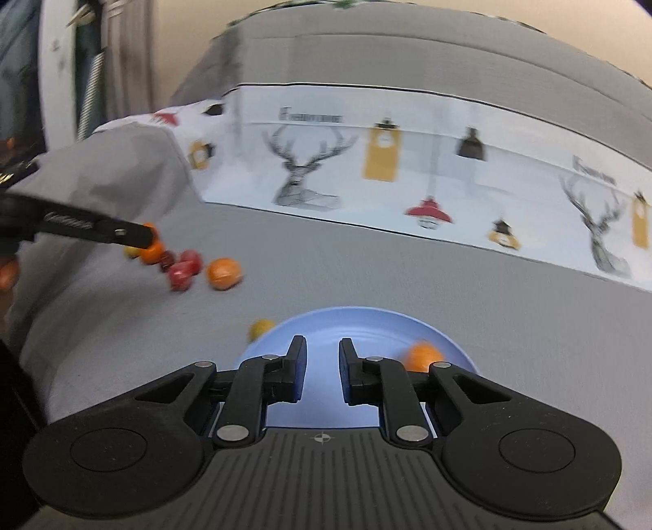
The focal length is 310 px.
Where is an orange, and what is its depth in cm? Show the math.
Location: (223, 273)
Edges: (217, 259), (231, 287)
Apparent size = sqrt((231 - 217)^2 + (287 - 259)^2) = 31 px
Real size ≈ 3.6 cm
Distance from the camera = focal length * real size / apparent size = 310 * 3.6 / 31 = 36.0 cm
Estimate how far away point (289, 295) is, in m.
0.342
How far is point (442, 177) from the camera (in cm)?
50.9
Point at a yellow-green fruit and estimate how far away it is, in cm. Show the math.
Location: (261, 326)
Edges: (248, 336), (270, 320)
Apparent size = sqrt((270 - 248)^2 + (336 - 320)^2) = 27 px
Real size ≈ 2.5 cm
Distance from the camera = focal length * real size / apparent size = 310 * 2.5 / 27 = 28.7 cm
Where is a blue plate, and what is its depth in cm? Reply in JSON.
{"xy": [377, 332], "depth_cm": 28.2}
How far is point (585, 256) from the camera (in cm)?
41.3
